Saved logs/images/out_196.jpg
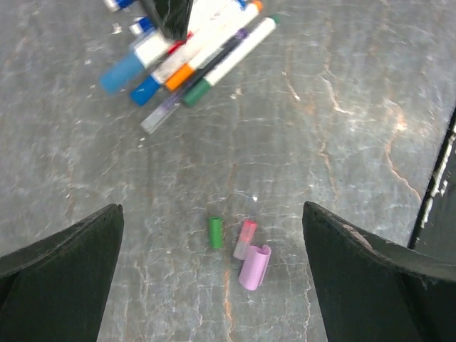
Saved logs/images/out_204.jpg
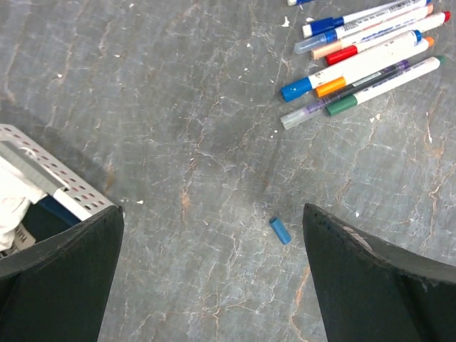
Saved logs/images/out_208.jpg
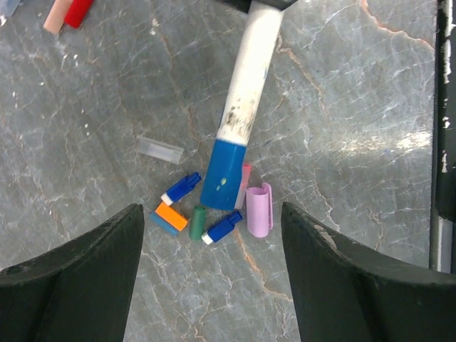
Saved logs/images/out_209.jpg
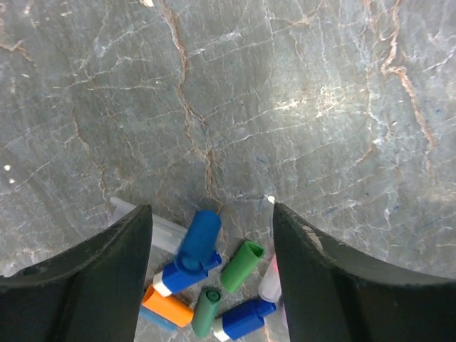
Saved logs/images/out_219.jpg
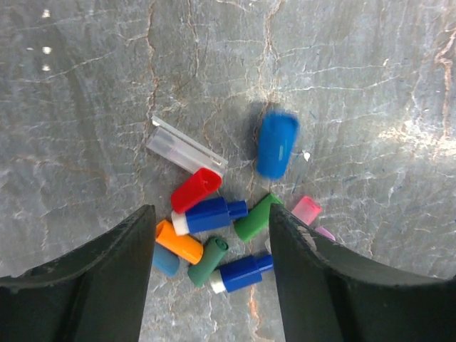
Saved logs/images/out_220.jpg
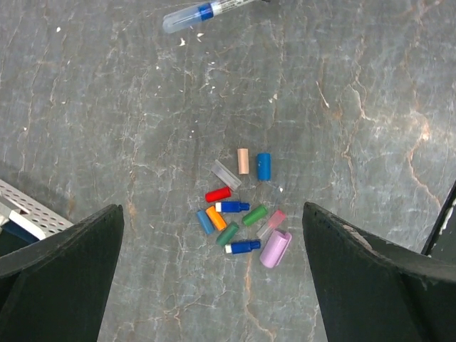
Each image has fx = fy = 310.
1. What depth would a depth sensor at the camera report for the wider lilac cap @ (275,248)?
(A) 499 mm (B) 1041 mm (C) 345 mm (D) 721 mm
C
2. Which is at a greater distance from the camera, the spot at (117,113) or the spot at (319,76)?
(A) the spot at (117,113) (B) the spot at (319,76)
A
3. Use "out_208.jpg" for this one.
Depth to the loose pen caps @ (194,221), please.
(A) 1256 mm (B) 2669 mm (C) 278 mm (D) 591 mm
C
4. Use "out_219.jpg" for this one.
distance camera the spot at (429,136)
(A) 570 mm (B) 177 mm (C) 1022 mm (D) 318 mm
B
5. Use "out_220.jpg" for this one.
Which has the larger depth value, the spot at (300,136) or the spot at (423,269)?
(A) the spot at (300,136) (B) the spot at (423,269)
A
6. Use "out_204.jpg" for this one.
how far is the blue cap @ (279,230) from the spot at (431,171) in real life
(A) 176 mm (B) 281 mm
A
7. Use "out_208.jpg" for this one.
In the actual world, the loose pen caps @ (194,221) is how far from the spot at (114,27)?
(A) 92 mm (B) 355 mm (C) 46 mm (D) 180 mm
D
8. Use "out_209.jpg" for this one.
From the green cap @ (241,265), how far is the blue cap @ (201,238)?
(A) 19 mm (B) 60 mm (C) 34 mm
C
